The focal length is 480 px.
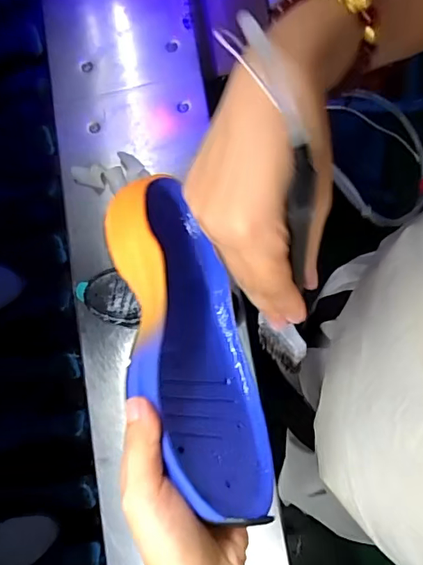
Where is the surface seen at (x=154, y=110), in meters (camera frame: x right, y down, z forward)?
(-0.091, -0.261, 0.786)

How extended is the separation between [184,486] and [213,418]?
65 millimetres

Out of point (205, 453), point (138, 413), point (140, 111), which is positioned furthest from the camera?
point (140, 111)

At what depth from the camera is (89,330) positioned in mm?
671

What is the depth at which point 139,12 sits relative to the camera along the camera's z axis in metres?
0.847

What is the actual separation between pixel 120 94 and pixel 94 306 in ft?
1.160

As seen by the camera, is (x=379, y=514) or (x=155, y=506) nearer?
(x=155, y=506)

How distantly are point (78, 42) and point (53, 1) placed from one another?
10.4 cm

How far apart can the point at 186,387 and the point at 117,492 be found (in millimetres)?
397

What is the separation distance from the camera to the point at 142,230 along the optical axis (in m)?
0.311

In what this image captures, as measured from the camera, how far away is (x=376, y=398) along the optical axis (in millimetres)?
281

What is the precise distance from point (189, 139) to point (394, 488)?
2.060 ft

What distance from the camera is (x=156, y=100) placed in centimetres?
79.3

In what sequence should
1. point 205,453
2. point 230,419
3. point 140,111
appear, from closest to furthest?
1. point 205,453
2. point 230,419
3. point 140,111

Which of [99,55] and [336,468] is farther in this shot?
[99,55]

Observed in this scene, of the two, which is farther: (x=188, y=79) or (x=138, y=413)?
(x=188, y=79)

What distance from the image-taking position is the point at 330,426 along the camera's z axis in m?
0.328

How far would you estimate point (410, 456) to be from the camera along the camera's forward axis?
0.246 metres

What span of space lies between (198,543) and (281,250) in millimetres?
145

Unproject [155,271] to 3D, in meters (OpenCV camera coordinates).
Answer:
(-0.036, -0.005, 0.301)

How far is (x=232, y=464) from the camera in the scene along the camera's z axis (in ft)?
0.881

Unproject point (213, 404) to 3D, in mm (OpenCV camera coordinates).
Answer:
(1, 79, 296)

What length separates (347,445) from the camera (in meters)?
0.299
